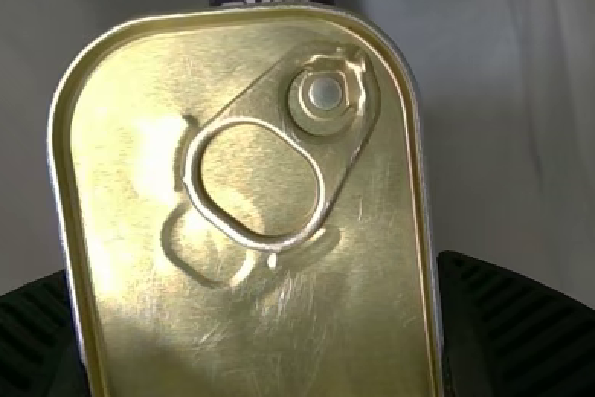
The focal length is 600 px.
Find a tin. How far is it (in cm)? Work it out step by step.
Pixel: (237, 153)
Endpoints: (76, 325), (433, 290)
Apparent span = sqrt((433 - 76)**2 + (325 - 290)**2) = 359 px
Real span ~ 5.2 cm
Depth = focal length * real span / apparent span = 600 * 5.2 / 359 = 8.7 cm
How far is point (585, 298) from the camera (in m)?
0.238
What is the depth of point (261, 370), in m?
0.089
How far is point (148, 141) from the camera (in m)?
0.086
